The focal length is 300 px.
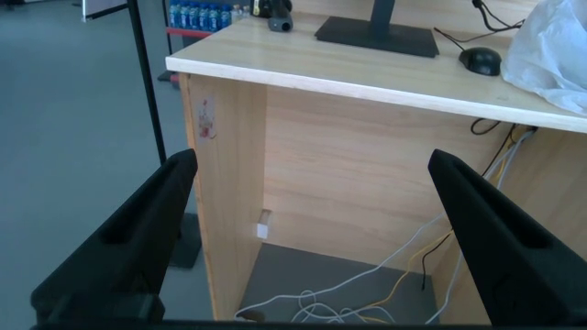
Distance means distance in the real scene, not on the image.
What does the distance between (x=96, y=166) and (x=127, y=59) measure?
4.748 feet

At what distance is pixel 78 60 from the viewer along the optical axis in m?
2.641

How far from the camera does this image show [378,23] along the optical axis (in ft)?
1.951

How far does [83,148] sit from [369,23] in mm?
1856

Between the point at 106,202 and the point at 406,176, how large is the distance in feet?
4.711

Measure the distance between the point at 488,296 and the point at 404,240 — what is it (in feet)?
3.799

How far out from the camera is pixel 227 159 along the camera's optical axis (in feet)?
2.282

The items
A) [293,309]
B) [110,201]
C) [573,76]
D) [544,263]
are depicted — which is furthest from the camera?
[110,201]

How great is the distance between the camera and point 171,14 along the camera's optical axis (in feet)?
5.685

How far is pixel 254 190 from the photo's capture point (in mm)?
1004

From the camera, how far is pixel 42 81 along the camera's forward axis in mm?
2376

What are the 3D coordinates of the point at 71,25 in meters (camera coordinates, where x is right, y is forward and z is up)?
(-2.376, 3.210, 1.586)

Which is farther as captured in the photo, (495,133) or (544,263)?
(495,133)

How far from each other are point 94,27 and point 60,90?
4.395 ft

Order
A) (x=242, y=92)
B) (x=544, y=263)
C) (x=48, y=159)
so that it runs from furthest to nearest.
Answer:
(x=48, y=159)
(x=242, y=92)
(x=544, y=263)

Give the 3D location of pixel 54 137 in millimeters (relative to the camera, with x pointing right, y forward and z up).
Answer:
(-1496, 1876, 213)

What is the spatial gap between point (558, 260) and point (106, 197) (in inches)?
70.69

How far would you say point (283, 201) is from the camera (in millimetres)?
1157

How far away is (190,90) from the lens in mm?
467

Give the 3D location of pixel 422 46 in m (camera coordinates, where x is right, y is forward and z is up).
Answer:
(0.239, 0.544, 0.230)

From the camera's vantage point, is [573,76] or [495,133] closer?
[573,76]

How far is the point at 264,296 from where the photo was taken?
3.715 ft

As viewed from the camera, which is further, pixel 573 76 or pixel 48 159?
pixel 48 159
